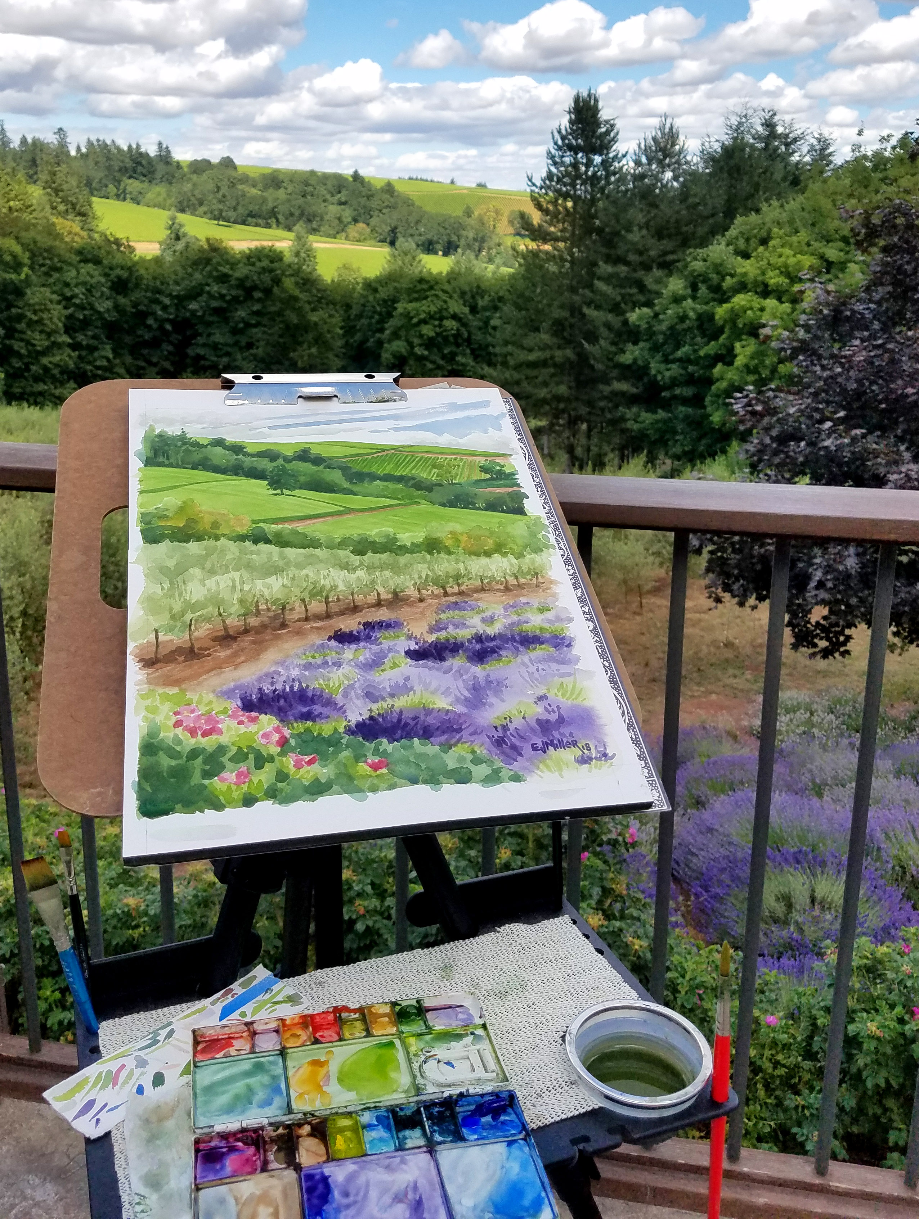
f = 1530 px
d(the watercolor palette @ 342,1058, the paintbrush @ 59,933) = 0.26 m.
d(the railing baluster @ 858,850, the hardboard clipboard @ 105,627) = 0.94 m.
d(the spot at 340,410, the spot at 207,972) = 0.55 m.
